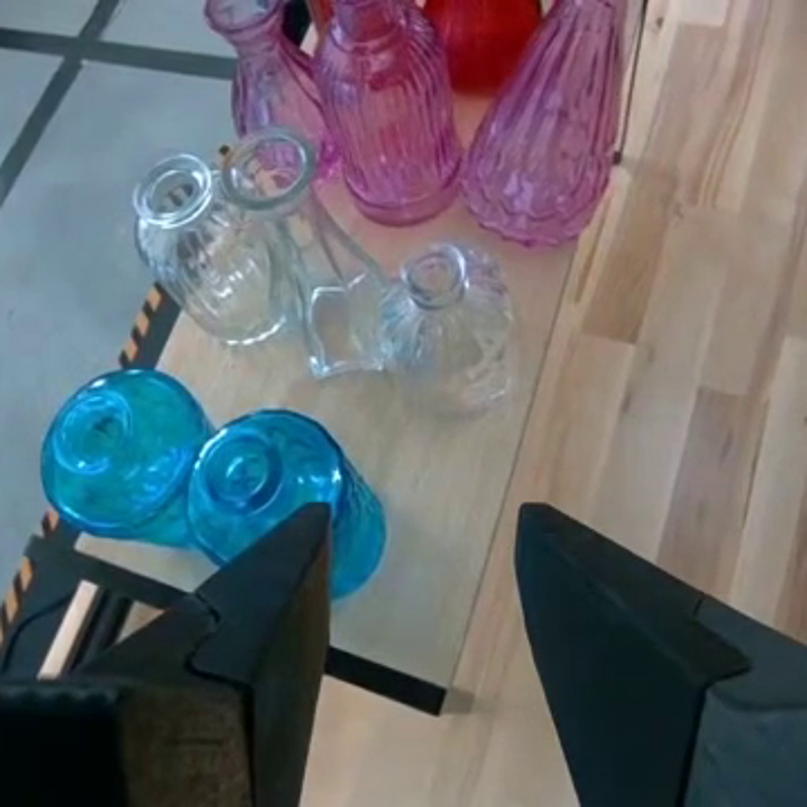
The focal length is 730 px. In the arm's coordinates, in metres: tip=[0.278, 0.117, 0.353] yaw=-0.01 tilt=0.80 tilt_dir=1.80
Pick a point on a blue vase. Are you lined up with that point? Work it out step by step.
Blue vase: at (131, 429)
Going straight down, the gripper lands at: (529, 683)
Error right in the picture: about -0.134 m
Error up in the picture: about 0.079 m
Picture right, in the arm's axes = (cos(yaw), sin(yaw)) = (cos(-0.01), sin(-0.01)) = (1.000, -0.010)
Picture up, in the arm's axes = (-sin(yaw), cos(yaw)) = (0.010, 1.000)
Move = error right * picture right + error up * picture up = -0.134 * (1.000, -0.010) + 0.079 * (0.010, 1.000) = (-0.133, 0.080) m
Target = tip + move = (0.278, 0.117) + (-0.133, 0.080) = (0.145, 0.197) m
Length of the move = sqrt((-0.133)^2 + 0.080^2) = 0.155 m
Lined up (within 0.02 m)? 0.155 >= 0.02, so no
